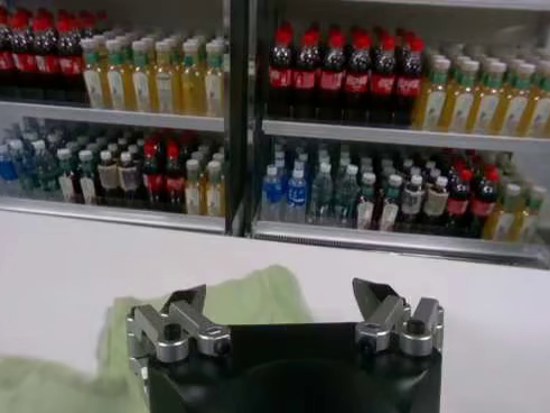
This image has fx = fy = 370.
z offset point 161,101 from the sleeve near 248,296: 75 centimeters
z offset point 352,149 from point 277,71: 28 centimeters
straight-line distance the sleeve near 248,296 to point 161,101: 90 centimeters
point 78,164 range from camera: 123 centimeters
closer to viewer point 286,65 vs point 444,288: point 444,288
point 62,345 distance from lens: 28 centimeters
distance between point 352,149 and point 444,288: 98 centimeters
